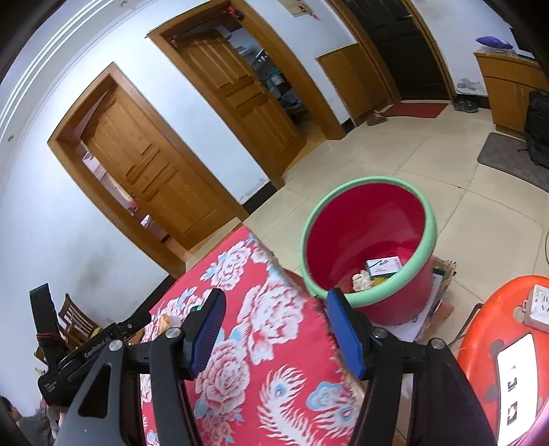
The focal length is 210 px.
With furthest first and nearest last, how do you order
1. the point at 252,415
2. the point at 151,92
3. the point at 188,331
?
1. the point at 151,92
2. the point at 252,415
3. the point at 188,331

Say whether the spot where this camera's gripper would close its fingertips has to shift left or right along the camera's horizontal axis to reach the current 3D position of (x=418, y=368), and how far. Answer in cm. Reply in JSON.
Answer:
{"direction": "right", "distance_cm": 5.6}

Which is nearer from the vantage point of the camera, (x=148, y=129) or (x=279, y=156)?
(x=148, y=129)

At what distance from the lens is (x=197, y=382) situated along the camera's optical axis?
259 millimetres

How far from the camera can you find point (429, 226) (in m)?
0.22

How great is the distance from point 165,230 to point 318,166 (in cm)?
176.9

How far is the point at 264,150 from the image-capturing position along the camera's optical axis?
1946mm

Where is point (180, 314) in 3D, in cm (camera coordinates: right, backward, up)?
(-21.8, -42.7, -17.4)

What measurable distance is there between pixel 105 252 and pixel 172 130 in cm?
130.9

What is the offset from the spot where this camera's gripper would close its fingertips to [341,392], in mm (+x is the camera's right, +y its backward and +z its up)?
(62, -25, -110)

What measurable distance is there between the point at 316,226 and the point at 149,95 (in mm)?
1793

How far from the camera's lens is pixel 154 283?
1.88 m

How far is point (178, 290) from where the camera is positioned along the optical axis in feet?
1.70

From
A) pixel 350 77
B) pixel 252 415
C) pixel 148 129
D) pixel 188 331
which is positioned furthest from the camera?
pixel 350 77

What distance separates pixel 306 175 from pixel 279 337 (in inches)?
69.64

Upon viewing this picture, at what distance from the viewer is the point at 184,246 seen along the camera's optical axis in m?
2.31

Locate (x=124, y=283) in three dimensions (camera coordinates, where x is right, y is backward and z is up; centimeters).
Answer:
(-156.0, -173.9, -46.8)

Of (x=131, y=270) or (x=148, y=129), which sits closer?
(x=148, y=129)

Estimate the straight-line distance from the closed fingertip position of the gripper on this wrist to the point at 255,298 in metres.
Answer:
0.20

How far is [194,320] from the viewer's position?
8.5cm

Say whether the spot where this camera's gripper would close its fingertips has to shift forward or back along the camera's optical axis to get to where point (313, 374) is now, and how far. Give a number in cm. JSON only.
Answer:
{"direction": "forward", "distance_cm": 5.7}

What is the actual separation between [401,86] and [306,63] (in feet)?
4.07

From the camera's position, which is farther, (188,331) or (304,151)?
(304,151)

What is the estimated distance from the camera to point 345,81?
168.4 cm

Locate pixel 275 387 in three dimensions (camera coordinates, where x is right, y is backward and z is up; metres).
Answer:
(0.001, -0.197, -0.169)

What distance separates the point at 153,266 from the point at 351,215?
6.425 ft

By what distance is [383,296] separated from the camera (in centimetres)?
22.6
